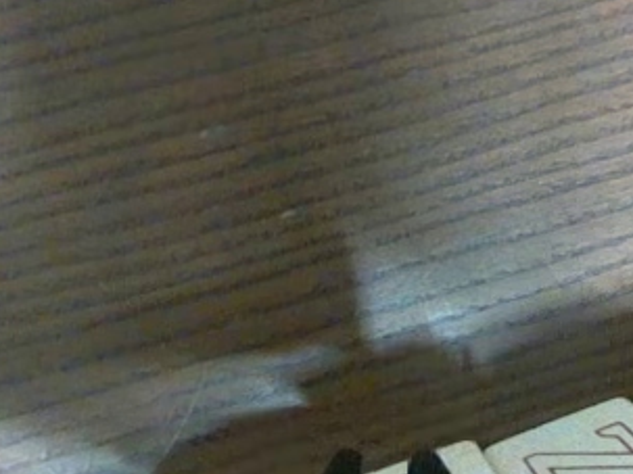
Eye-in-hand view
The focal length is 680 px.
depth to the point at column 143, row 464 ... 11.8 cm
the point at column 266, row 67 distance to camera ... 10.8 cm
depth of the point at column 182, row 159 ... 11.0 cm
camera-to-point at column 1, row 111 distance ... 10.7 cm
depth reading for the point at column 232, row 124 ... 11.0 cm
